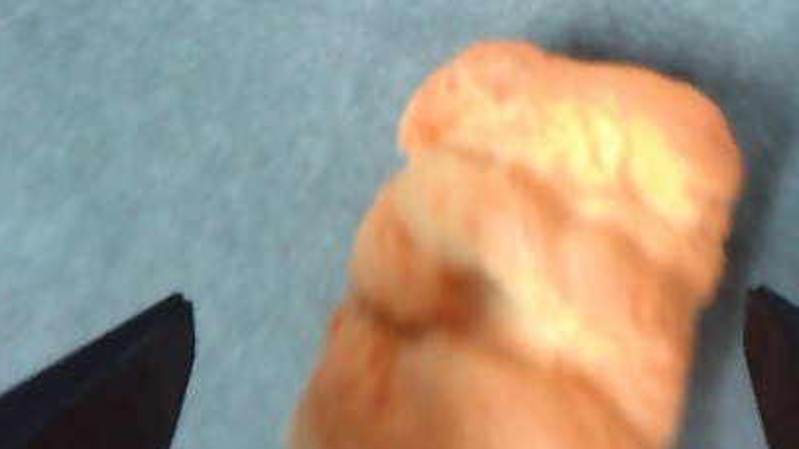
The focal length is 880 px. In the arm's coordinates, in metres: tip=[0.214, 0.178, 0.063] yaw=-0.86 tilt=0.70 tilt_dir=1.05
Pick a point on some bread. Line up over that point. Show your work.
Bread: pixel (530, 308)
Where the gripper would land: (486, 322)
Offset right in the image ≈ 0.006 m
Offset up in the image ≈ 0.003 m
Image right, in the arm's axes = (cos(yaw), sin(yaw)) = (cos(-0.86), sin(-0.86)) = (0.652, -0.758)
Image up, in the arm's axes = (-sin(yaw), cos(yaw)) = (0.758, 0.652)
Move = offset right · image right + offset up · image up = 0.006 · (0.652, -0.758) + 0.003 · (0.758, 0.652) = (0.006, -0.003) m
Target = tip + move = (0.214, 0.178) + (0.006, -0.003) = (0.220, 0.175) m
Distance to move = √(0.006² + (-0.003)²) = 0.007 m
Lined up before moving (within 0.02 m)? 0.007 < 0.02, so yes
